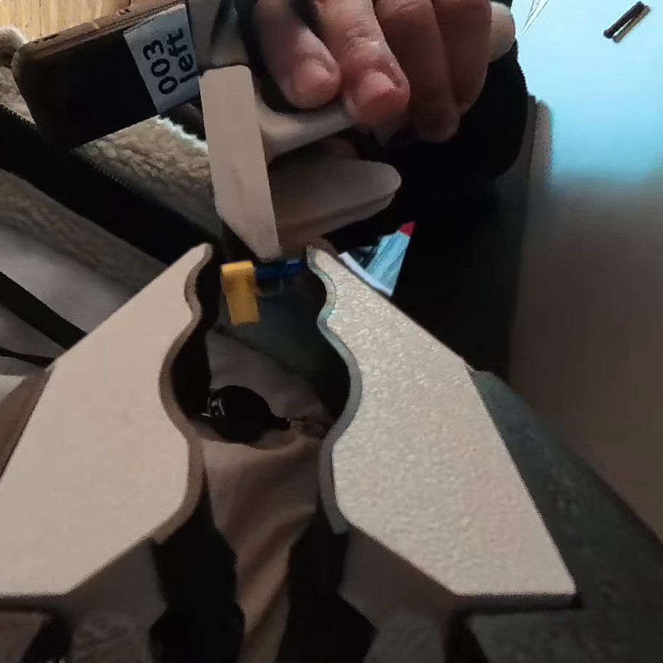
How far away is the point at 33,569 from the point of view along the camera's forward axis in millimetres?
63

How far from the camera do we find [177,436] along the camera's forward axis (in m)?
0.081

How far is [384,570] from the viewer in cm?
6.9

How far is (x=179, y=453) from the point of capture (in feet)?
0.257

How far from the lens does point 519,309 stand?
27.3 centimetres

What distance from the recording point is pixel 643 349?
0.594ft
